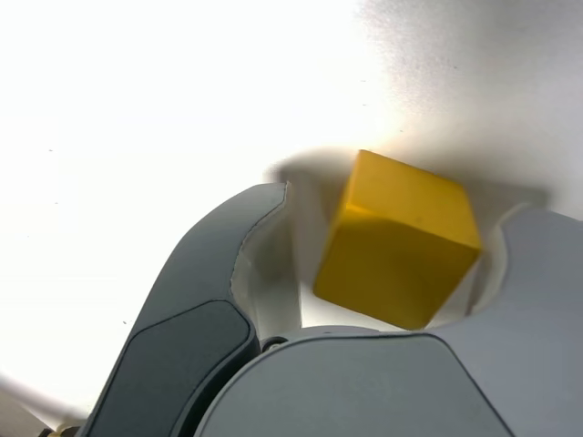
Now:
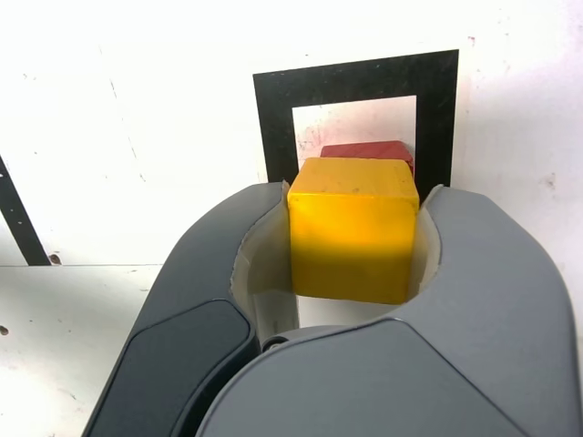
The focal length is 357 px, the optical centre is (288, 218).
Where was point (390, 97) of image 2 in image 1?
out of view
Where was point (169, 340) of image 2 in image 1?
on the gripper
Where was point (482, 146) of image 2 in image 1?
out of view
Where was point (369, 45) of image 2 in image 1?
out of view
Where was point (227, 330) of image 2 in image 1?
on the gripper
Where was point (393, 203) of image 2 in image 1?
moved
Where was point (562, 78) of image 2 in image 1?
out of view
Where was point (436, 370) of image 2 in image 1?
on the gripper
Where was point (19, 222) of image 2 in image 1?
out of view
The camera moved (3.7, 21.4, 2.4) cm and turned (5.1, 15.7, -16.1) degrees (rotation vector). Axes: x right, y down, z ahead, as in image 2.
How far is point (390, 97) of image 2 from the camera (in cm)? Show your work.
In image 1: out of view, so can't triangulate
Depth by eye: about 17.4 cm
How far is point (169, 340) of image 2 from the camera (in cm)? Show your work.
In image 1: it moves with the camera, so can't triangulate
Depth by eye: about 6.8 cm
